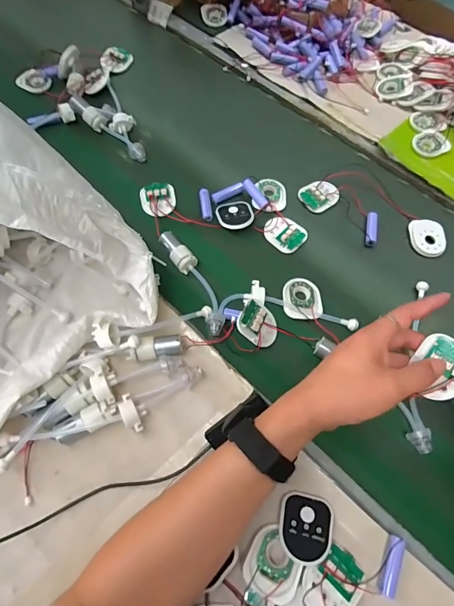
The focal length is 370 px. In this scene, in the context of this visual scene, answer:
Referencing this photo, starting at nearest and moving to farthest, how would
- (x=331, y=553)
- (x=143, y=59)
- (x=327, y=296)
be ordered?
(x=331, y=553)
(x=327, y=296)
(x=143, y=59)

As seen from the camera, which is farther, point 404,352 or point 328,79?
point 328,79

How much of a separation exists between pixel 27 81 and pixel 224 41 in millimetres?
373

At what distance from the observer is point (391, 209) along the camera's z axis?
0.547 metres

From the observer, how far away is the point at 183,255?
0.478 meters

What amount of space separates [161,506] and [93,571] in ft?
0.226

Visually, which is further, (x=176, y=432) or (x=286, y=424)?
(x=176, y=432)

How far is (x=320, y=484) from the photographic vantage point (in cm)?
38.4

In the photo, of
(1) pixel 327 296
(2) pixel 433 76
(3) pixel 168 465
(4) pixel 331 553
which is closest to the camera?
(4) pixel 331 553

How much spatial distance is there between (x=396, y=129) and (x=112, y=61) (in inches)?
20.68

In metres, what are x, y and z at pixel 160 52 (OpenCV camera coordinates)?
(-0.130, -0.492, 0.725)

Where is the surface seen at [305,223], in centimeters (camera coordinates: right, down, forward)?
(11.3, -11.4, 53.3)

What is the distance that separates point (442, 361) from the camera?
32.8 centimetres

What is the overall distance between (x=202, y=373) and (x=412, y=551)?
272mm

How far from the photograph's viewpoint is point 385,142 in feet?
1.937

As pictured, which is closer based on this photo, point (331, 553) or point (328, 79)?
point (331, 553)

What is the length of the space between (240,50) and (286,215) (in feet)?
1.274

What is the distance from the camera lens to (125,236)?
38.6cm

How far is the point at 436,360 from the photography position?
0.325m

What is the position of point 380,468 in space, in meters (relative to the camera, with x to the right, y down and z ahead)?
(0.171, 0.184, 0.411)

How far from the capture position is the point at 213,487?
30.0 centimetres

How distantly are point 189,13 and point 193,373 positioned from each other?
0.752 m

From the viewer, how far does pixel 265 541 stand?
0.350m
